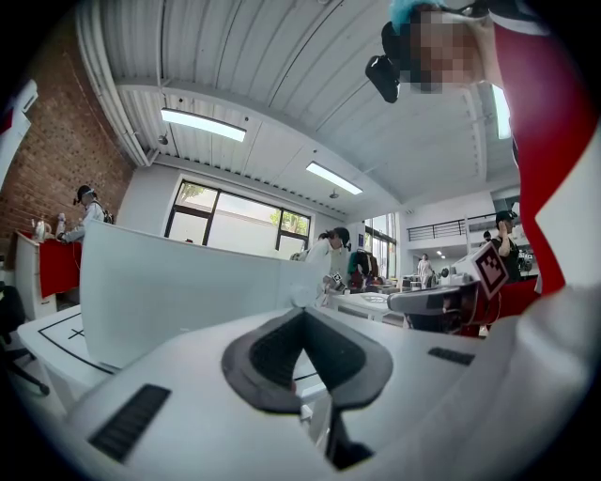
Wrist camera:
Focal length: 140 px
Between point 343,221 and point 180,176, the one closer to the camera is point 180,176.
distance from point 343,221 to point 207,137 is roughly 13.2 feet
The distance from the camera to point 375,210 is 12.0 feet.
